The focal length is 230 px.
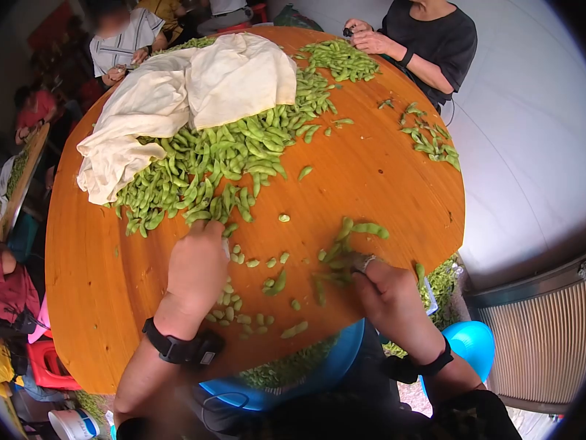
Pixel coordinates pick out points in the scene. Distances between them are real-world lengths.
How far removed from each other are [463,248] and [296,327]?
1313mm

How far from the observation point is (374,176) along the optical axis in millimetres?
366

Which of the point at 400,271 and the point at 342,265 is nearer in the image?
the point at 400,271

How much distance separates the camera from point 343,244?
318 millimetres

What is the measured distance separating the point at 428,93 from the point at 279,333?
89.7cm

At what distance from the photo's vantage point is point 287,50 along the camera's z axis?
55.6 cm

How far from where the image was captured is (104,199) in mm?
334

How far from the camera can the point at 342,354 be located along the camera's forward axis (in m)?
0.407

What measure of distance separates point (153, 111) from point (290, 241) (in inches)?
12.68

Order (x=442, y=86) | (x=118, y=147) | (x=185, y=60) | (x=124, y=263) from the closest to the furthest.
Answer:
(x=118, y=147) < (x=124, y=263) < (x=185, y=60) < (x=442, y=86)

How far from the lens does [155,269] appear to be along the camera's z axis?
316 mm

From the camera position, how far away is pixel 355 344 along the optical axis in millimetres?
396

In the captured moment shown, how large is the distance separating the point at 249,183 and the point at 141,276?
0.249 meters

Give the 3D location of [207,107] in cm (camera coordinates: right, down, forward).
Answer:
(-14.0, -18.6, 31.9)

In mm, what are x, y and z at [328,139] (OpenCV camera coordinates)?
(68, -149, 396)

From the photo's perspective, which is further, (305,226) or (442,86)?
(442,86)

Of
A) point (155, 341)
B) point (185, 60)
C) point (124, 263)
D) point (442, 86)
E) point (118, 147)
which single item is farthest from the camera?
point (442, 86)

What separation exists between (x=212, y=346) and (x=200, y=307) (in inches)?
3.40

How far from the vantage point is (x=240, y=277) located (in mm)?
311

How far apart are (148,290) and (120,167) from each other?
0.732 ft

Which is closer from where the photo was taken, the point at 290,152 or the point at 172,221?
the point at 172,221

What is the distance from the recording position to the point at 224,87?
321 millimetres

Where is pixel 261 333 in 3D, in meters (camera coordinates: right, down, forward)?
(-0.041, 0.154, 0.277)
